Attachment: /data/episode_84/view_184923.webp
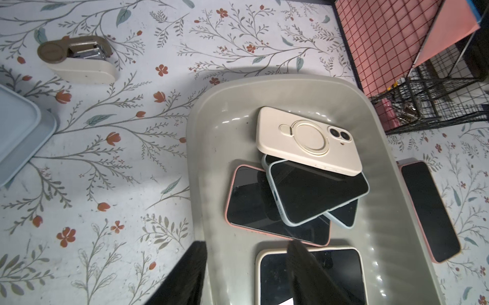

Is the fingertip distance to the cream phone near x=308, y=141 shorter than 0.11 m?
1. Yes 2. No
2.
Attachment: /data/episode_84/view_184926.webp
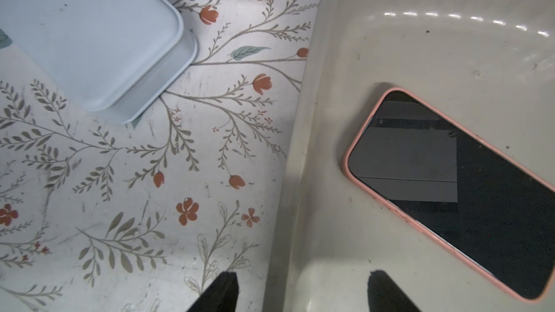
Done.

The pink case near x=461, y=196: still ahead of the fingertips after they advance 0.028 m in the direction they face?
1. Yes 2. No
1.
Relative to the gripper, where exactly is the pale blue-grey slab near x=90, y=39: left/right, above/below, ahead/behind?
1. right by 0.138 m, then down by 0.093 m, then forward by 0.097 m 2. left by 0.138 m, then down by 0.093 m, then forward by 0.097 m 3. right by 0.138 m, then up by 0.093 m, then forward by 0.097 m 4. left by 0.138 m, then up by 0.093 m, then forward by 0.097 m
4.
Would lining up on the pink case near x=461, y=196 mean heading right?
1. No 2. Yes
2.
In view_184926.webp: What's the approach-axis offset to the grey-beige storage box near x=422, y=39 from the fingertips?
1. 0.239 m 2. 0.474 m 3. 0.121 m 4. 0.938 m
3.
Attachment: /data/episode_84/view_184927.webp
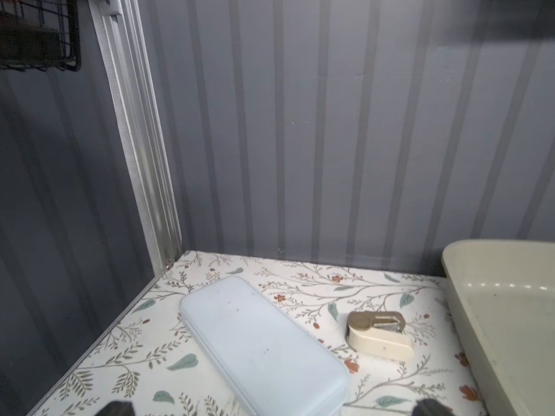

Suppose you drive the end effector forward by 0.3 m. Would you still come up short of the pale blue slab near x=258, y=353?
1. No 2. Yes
1.
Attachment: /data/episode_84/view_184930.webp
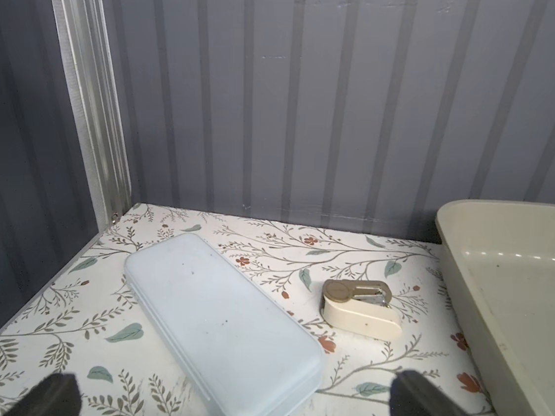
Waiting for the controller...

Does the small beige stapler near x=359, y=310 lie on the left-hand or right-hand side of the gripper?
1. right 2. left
1.
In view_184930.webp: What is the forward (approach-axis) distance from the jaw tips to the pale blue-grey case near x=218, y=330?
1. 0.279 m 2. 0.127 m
2.
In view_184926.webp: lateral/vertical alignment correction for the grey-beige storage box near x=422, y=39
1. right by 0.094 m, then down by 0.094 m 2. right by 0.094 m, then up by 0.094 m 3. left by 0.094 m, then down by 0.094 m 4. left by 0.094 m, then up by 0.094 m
2.
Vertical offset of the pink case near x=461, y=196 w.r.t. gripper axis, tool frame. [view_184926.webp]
up by 0.009 m
